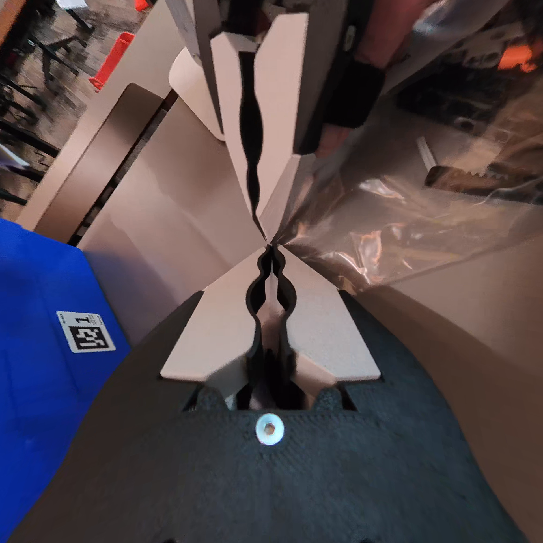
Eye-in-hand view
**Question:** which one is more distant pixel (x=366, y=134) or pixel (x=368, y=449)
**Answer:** pixel (x=366, y=134)

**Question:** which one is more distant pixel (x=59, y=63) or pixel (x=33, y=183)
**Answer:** pixel (x=59, y=63)

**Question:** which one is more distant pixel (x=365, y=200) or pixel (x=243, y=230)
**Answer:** pixel (x=243, y=230)

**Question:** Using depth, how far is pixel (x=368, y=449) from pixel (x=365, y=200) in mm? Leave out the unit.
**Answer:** 128

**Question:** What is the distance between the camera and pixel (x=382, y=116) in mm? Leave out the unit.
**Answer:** 145

